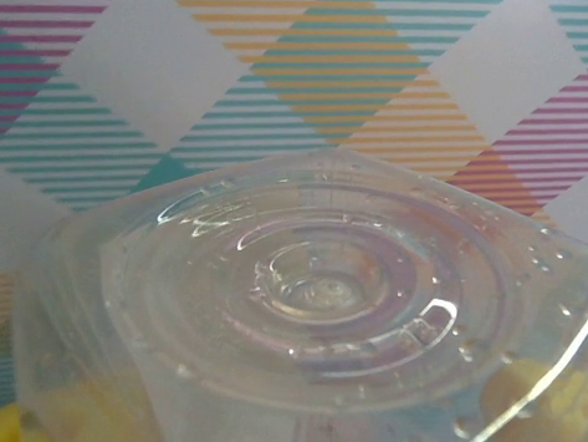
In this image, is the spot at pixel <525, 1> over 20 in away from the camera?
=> Nope.
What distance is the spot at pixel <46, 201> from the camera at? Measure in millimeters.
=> 377 mm.
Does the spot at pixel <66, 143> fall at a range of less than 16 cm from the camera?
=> Nope.
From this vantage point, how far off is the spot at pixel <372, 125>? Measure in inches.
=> About 14.1 in.
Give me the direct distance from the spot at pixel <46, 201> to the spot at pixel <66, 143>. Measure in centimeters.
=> That's roughly 5.3 cm.
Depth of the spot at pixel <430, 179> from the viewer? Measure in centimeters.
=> It's 38.3 cm away.
